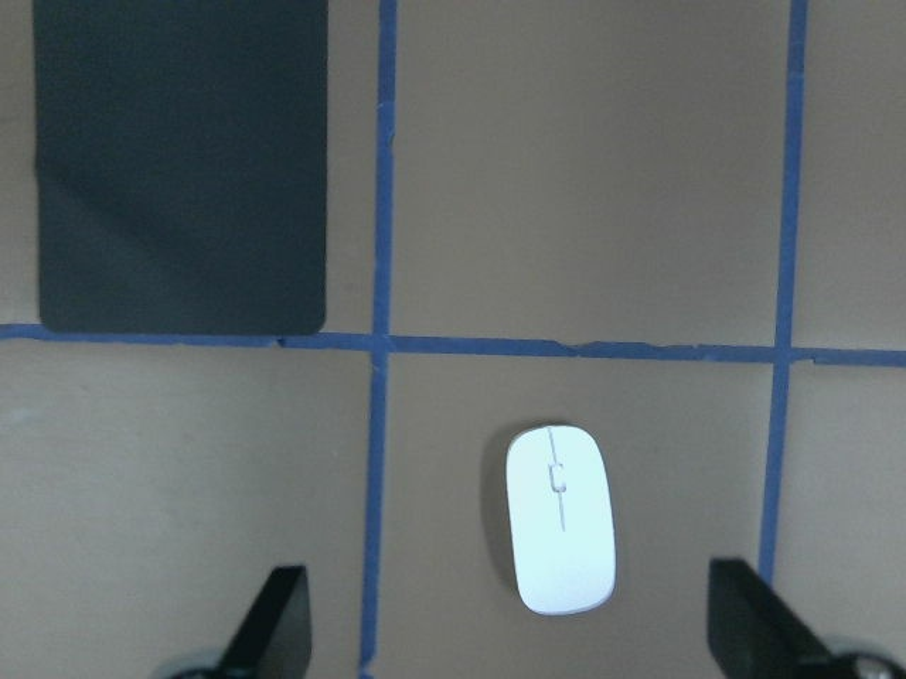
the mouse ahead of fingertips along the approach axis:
21 centimeters.
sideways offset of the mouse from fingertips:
Right: 4 centimeters.
